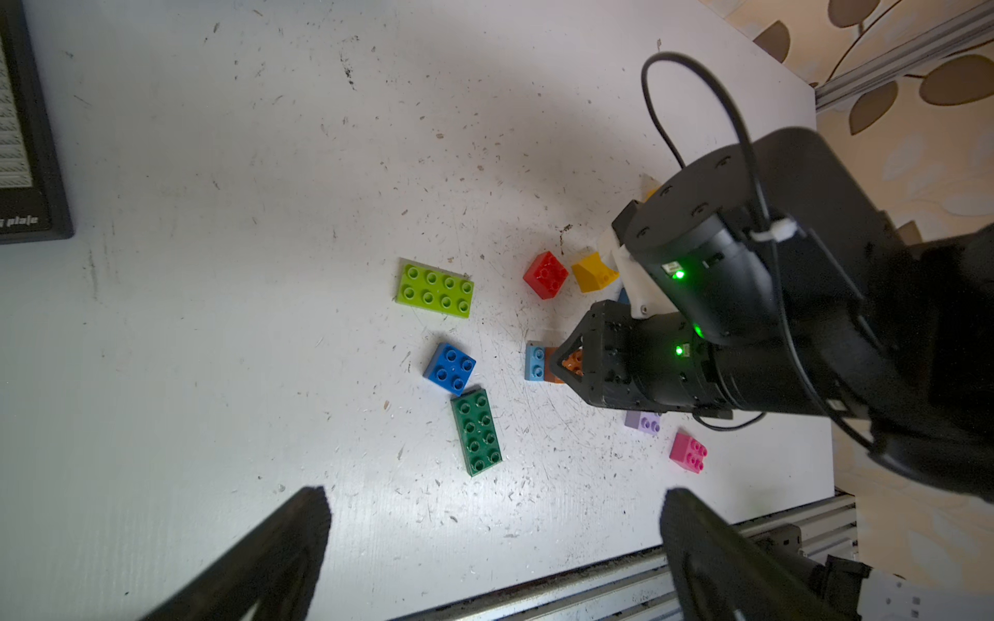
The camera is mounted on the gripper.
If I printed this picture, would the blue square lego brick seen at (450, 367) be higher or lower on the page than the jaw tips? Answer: higher
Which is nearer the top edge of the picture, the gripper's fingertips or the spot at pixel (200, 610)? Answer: the gripper's fingertips
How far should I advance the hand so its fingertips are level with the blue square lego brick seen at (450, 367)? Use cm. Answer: 17.3
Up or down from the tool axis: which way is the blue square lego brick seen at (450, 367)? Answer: down
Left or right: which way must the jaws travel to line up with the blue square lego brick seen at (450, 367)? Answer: left
